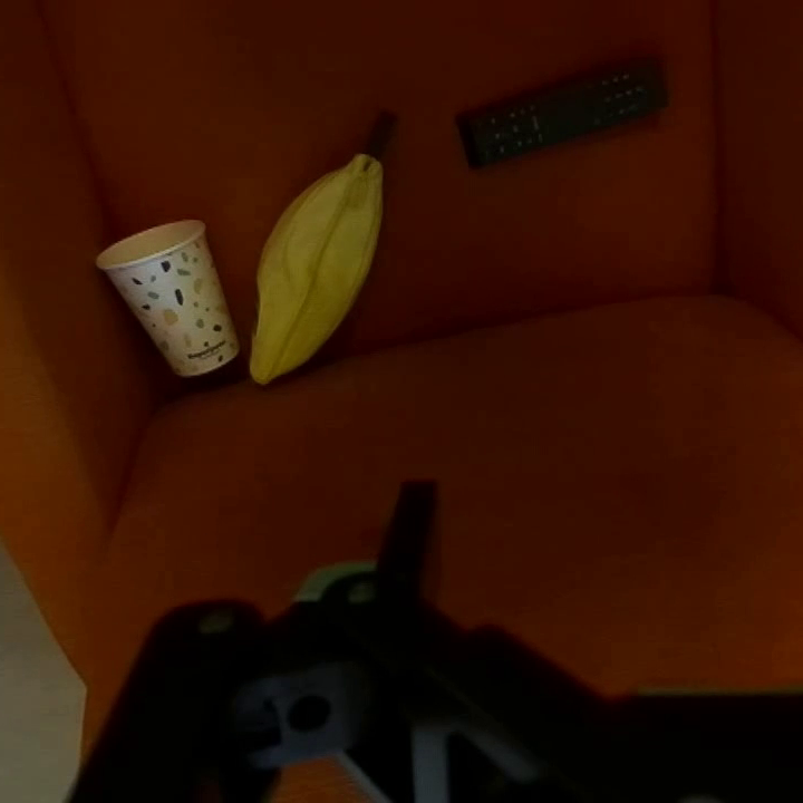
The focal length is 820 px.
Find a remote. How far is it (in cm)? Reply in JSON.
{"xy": [563, 112], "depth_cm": 71.1}
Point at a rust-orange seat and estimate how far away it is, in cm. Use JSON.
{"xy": [549, 228], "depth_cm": 76.5}
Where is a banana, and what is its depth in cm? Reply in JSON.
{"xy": [320, 268], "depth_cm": 69.1}
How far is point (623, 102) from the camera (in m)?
0.717
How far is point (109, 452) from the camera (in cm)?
62.8
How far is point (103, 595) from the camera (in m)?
0.535
